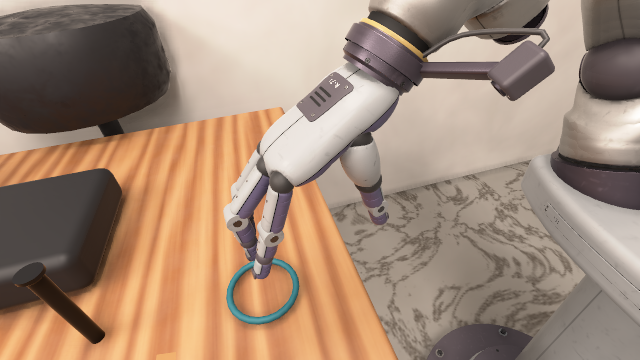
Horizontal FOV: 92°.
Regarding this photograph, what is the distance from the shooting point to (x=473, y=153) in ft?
5.654

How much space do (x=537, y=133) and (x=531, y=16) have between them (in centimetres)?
190.6

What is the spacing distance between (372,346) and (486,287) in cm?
107.6

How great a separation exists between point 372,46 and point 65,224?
54.4 centimetres

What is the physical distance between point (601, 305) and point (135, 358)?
27.70 inches

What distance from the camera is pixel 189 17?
3.178 feet

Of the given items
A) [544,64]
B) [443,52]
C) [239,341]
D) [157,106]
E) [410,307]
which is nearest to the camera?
[544,64]

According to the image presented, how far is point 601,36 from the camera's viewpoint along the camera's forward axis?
0.440 m

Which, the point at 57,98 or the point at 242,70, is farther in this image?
the point at 242,70

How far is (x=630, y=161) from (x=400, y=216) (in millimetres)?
1159

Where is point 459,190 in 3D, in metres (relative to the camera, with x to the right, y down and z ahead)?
(0.778, 0.059, 1.719)

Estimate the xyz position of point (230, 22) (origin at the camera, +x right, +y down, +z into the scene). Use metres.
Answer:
(-0.293, -0.516, 1.009)

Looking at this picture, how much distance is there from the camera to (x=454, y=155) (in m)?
1.689

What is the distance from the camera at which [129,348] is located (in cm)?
41.1

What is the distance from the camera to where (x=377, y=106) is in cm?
21.5

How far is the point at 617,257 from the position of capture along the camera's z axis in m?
0.410

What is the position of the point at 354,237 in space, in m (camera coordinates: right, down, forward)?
(0.167, 0.279, 1.494)

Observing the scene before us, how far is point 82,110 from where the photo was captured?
29.41 inches

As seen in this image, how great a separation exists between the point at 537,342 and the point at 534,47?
75.9 cm

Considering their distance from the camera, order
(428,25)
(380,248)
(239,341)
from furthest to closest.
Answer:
1. (380,248)
2. (239,341)
3. (428,25)

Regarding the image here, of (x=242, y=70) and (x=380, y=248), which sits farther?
(x=380, y=248)

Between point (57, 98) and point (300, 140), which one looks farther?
point (57, 98)

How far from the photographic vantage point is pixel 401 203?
1661 millimetres
